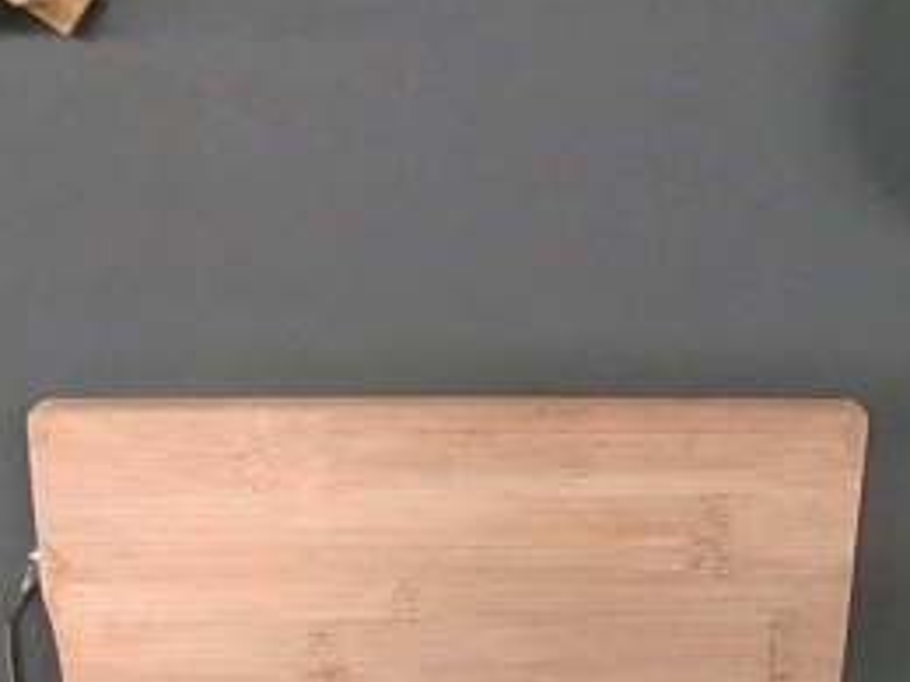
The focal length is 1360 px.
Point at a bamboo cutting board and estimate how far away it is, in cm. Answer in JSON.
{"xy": [446, 655], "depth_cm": 56.4}
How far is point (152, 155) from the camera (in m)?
0.518
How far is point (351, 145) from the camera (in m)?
0.515
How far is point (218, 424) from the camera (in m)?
0.538
